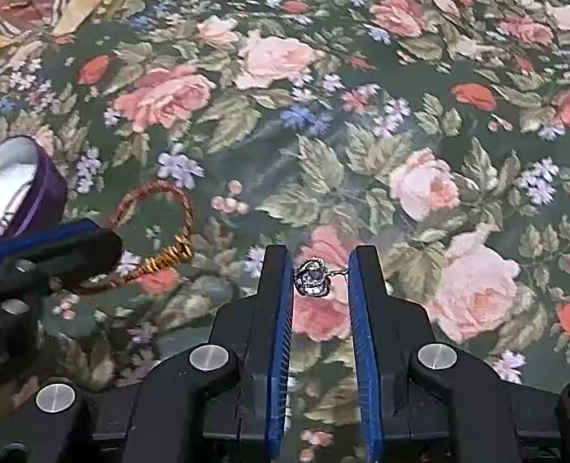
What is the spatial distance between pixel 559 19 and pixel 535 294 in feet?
1.416

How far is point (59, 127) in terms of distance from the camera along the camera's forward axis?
32.2 centimetres

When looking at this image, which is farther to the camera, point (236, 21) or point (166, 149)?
point (236, 21)

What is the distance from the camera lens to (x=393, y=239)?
23.2 centimetres

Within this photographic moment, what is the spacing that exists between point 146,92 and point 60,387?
0.255 metres

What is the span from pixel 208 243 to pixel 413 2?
28.3 cm

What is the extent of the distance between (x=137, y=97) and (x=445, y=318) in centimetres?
22.5

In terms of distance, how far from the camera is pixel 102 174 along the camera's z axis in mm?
286

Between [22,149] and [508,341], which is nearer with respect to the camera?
[508,341]

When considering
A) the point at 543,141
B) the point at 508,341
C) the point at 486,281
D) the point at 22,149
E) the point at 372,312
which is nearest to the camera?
the point at 372,312

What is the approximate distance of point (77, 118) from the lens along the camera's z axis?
31.4 cm

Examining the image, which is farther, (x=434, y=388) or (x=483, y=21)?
(x=483, y=21)

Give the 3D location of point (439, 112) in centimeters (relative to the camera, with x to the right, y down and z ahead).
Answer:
(8.2, -6.1, 24.6)

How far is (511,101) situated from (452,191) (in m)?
0.080

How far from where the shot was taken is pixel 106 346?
0.230m

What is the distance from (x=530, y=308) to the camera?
6.57 inches

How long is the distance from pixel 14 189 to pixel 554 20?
538 mm

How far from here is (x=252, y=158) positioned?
25.9 cm

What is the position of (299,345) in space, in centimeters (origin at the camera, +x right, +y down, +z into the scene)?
(0.6, 5.2, 22.1)

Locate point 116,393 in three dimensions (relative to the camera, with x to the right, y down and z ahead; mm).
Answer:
(-29, 29, 79)

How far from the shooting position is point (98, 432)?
71mm

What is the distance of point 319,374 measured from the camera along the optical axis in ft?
0.675

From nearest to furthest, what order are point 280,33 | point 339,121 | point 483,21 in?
point 339,121 < point 280,33 < point 483,21
